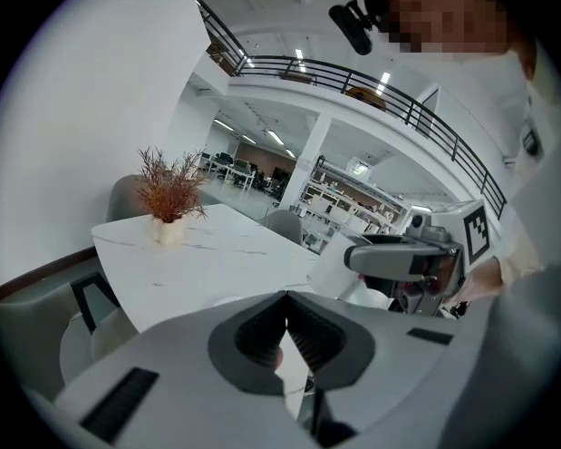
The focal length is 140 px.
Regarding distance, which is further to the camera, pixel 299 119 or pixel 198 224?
pixel 299 119

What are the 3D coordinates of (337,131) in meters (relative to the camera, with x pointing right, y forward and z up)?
(1.285, 2.612, 2.107)

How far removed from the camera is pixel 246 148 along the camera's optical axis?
5.094m

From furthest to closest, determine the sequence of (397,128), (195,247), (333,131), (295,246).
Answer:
(333,131), (397,128), (295,246), (195,247)

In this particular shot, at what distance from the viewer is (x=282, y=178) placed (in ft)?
16.132

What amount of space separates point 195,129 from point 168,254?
15.406ft

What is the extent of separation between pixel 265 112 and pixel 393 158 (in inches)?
136.67

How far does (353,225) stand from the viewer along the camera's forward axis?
2.321 metres

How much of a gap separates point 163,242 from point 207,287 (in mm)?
191

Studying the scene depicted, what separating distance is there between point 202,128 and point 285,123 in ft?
8.427

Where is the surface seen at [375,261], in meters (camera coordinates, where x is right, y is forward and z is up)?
(0.078, 0.096, -0.031)

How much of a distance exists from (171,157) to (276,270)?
449.2 cm

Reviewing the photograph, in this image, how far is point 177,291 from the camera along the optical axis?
25.0 cm

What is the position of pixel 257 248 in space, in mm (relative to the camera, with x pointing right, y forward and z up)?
(-94, 558, -102)

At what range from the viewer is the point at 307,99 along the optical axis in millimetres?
1893

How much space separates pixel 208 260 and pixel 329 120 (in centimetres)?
262.9

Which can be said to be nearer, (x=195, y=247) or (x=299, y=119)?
(x=195, y=247)

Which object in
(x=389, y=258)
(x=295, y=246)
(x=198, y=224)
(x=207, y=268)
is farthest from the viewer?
(x=295, y=246)

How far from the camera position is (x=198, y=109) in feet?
9.577

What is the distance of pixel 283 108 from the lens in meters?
2.300

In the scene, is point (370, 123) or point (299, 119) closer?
point (370, 123)

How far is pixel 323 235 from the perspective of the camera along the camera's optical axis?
2.608 metres

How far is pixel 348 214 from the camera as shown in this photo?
2320 millimetres
